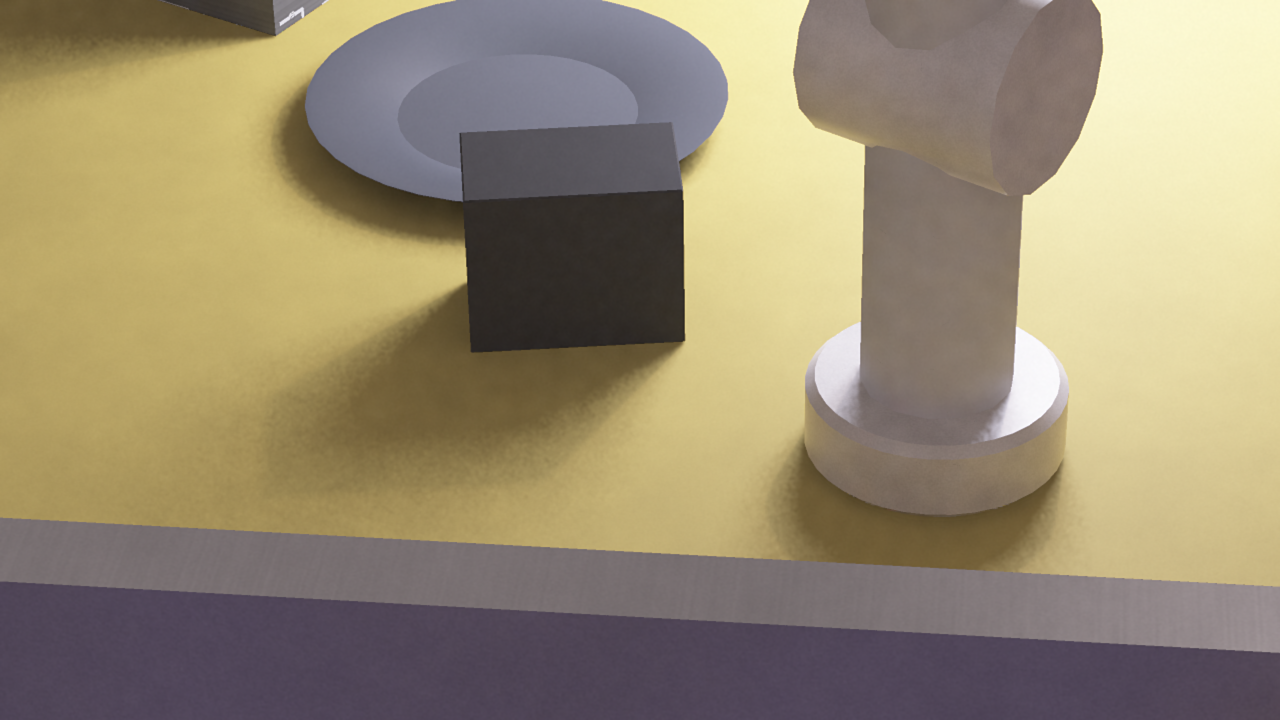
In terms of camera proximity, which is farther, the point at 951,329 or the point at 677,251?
the point at 677,251

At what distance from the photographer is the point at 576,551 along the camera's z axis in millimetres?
668

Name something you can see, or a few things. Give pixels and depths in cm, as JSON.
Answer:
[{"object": "plate", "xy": [505, 81], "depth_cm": 168.4}]

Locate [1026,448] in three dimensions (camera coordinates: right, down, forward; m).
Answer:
(0.154, 0.035, 1.382)

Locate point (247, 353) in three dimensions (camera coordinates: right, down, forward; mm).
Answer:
(-169, -3, 1498)

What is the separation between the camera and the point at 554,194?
1.456 meters

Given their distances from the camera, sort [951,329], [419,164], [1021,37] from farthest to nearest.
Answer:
[419,164] → [951,329] → [1021,37]

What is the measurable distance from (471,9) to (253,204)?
188 millimetres

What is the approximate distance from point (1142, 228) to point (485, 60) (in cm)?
34.2

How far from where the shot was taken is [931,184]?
1.328 m

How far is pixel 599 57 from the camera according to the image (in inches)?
66.87

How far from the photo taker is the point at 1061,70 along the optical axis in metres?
1.313

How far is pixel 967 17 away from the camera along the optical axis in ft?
4.206

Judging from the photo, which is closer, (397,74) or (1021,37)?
(1021,37)

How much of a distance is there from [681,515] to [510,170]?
177 millimetres

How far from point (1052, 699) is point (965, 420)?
739mm

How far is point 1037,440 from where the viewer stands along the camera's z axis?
1385mm

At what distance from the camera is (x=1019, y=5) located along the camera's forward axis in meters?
1.285
